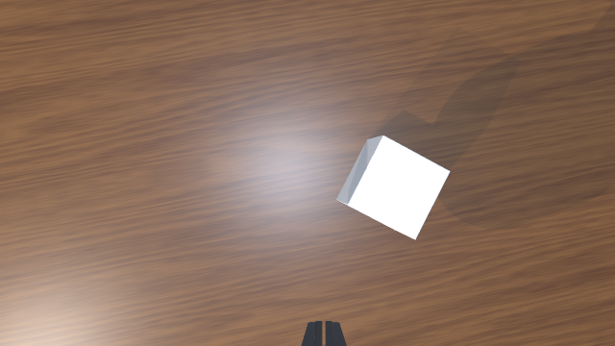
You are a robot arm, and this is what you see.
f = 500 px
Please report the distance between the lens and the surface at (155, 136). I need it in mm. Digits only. 249
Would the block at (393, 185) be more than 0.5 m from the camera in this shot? No
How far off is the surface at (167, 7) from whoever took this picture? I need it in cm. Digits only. 24.9
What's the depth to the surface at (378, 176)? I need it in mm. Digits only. 224
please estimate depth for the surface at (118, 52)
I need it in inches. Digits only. 9.7
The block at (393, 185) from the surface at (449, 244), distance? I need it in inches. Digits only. 2.5
